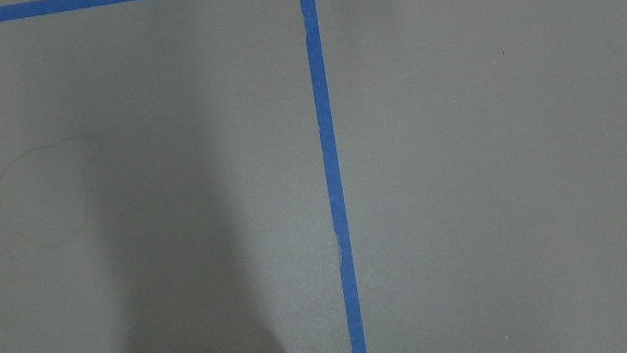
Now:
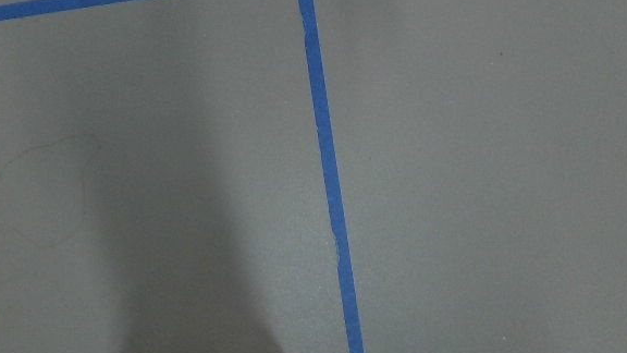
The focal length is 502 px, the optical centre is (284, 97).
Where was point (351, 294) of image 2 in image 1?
[353, 294]
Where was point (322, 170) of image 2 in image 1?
[324, 170]
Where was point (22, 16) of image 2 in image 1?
[23, 17]
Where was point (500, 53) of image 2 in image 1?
[502, 53]
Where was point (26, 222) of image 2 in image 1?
[28, 223]
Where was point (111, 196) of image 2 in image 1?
[113, 197]
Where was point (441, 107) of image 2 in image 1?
[443, 106]
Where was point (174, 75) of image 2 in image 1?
[176, 76]
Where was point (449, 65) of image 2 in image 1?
[451, 65]
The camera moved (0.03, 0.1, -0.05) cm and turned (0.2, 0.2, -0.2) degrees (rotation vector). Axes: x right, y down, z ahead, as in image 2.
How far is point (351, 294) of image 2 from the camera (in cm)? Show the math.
In image 1: (353, 294)
Lens distortion: small
Without the rotation = (353, 294) rotated by (-0.2, -0.2, 0.2) degrees = (351, 296)
Shift in y = 296 - 294 = 2 px, too small to triangulate
Estimated depth ≈ 35.3 cm
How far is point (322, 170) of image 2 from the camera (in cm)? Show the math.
In image 1: (324, 170)
Lens distortion: small
Without the rotation = (324, 170) rotated by (-0.2, -0.2, 0.2) degrees = (322, 172)
Shift in y = 172 - 170 = 2 px, too small to triangulate
Estimated depth ≈ 34.8 cm
